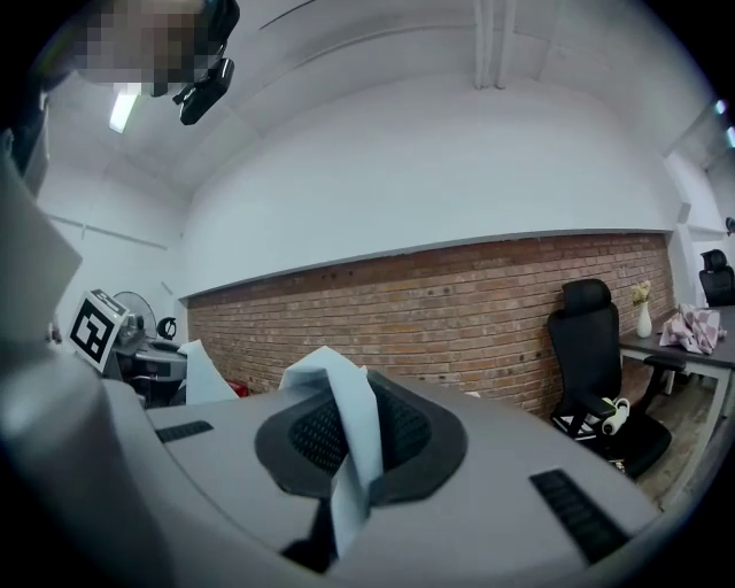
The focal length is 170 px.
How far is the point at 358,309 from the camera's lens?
100.7 centimetres

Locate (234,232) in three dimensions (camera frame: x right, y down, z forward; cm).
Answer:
(-114.6, -49.2, 124.8)

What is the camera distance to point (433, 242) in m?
0.789

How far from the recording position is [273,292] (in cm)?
121.8

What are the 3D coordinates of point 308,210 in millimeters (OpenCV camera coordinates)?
(-376, -502, 1019)

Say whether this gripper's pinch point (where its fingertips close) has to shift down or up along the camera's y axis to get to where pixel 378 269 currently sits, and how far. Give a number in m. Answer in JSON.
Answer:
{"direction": "up", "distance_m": 0.170}

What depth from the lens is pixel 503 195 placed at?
27.47 inches

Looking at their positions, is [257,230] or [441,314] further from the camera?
[257,230]

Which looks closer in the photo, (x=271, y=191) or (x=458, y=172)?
(x=458, y=172)

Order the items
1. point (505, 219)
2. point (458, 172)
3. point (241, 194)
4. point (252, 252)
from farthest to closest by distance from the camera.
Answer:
point (241, 194)
point (252, 252)
point (458, 172)
point (505, 219)

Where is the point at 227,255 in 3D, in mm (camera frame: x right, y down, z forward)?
(-1202, -292, 1248)

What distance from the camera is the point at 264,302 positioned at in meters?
1.239

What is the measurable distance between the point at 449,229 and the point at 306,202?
0.887 meters

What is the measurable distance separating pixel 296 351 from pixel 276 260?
0.636 meters

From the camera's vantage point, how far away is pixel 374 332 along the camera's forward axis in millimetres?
965

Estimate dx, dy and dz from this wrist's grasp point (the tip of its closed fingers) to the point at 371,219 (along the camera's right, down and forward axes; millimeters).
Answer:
(29, -425, 784)

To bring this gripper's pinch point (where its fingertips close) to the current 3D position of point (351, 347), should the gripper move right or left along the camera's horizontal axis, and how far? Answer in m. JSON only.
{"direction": "left", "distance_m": 0.084}

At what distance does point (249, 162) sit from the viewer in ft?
4.422

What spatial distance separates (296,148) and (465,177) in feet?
4.276

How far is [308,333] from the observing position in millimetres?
1091

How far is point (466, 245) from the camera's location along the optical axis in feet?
2.835

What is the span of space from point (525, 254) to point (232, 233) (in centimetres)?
214.0

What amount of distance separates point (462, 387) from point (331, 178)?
1463mm

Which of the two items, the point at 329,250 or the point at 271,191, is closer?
the point at 329,250

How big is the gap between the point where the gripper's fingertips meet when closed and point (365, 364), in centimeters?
93.5

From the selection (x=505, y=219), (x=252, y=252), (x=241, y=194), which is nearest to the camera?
(x=505, y=219)

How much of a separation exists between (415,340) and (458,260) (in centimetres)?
49.6
